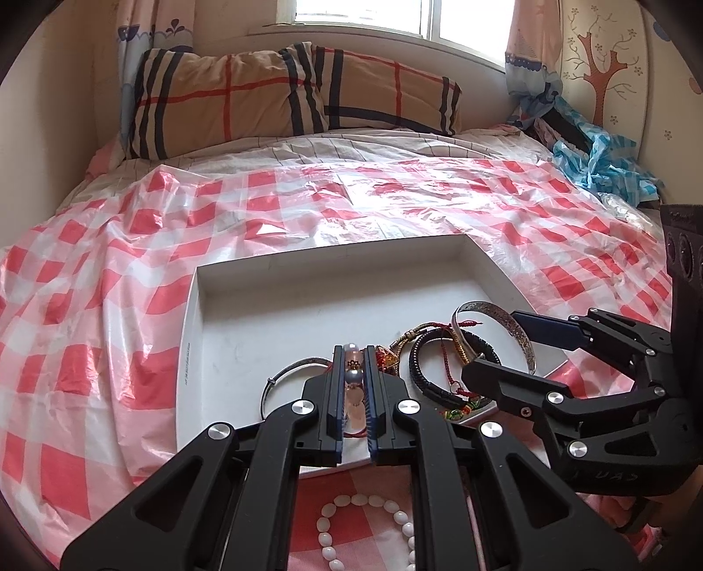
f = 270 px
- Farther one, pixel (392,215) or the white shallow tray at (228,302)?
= pixel (392,215)
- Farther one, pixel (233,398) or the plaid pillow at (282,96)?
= plaid pillow at (282,96)
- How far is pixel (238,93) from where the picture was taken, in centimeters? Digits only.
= 58.8
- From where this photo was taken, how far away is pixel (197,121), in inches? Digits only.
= 22.8
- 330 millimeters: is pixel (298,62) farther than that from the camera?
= yes
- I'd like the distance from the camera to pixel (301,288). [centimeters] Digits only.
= 25.3
